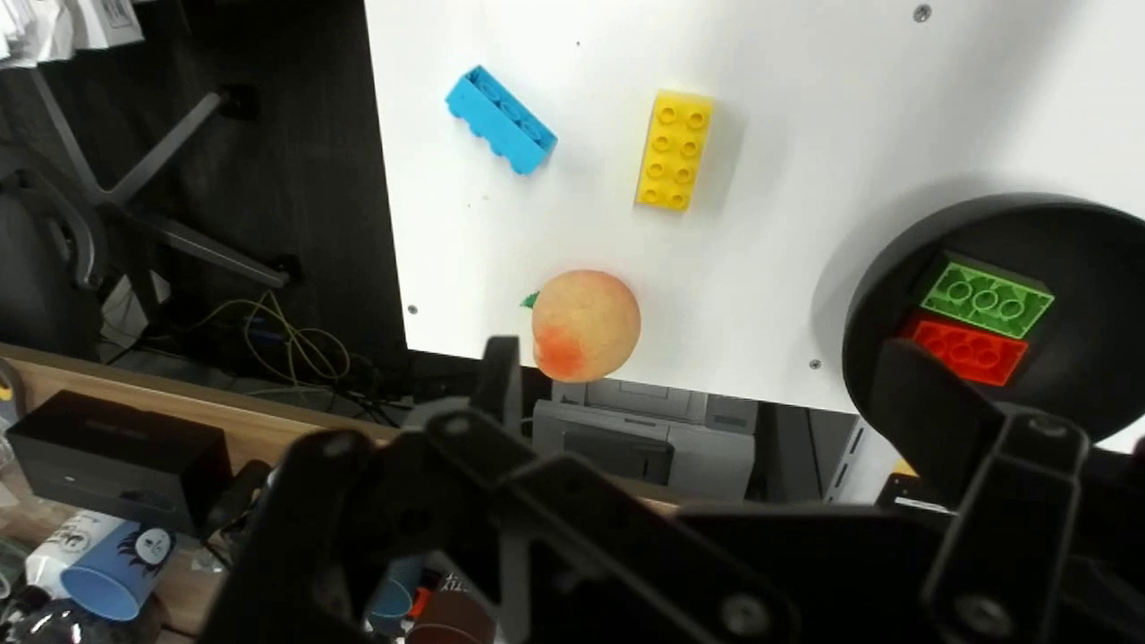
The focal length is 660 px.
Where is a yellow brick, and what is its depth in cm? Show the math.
Position in the image: (674, 152)
Endpoints: (660, 208), (686, 94)
Size in the image = √((686 - 660)² + (208 - 94)²) = 117 px
True size ≈ 6.7 cm
Distance = focal length × true size / size in the image = 660 × 6.7 / 117 = 37.8 cm
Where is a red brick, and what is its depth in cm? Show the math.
Position in the image: (970, 351)
Endpoints: (903, 334), (1016, 366)
Size in the image = √((1016 - 903)² + (366 - 334)²) = 117 px
True size ≈ 7.3 cm
Distance = focal length × true size / size in the image = 660 × 7.3 / 117 = 41.2 cm
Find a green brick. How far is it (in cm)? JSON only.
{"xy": [988, 296], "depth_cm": 39.5}
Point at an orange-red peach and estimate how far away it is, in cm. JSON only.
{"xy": [586, 327], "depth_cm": 40.3}
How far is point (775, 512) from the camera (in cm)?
9.5
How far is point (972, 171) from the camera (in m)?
0.371
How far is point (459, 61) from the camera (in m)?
0.396
